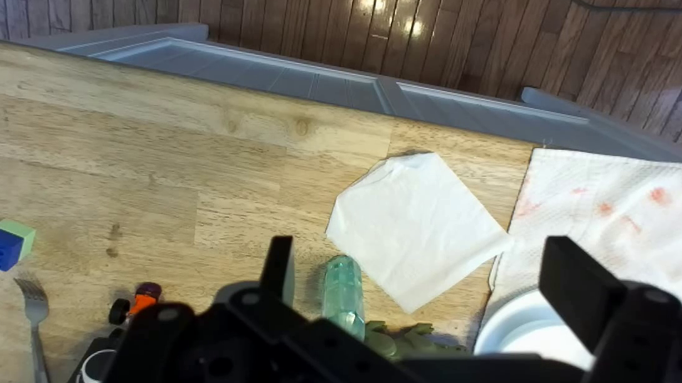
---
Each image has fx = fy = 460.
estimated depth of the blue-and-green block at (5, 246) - 44.6 cm
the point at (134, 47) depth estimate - 69.6 cm
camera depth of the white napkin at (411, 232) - 49.0 cm
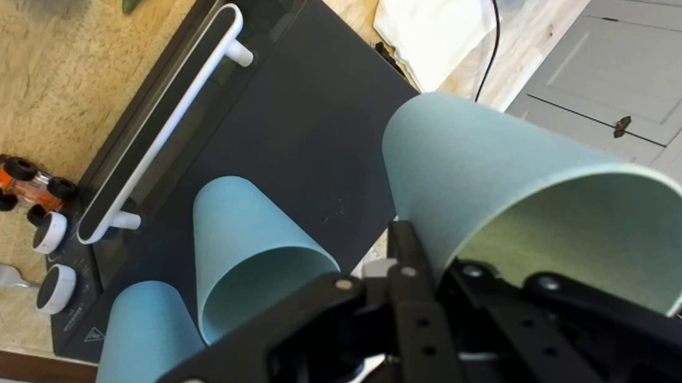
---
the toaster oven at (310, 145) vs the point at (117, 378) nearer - the point at (117, 378)
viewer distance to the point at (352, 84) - 37.5 cm
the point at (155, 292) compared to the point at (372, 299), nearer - the point at (372, 299)
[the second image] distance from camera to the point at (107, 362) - 30.1 cm
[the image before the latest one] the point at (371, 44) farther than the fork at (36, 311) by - 80.1 cm
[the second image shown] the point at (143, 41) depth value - 47.9 cm
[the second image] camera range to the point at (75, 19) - 44.5 cm
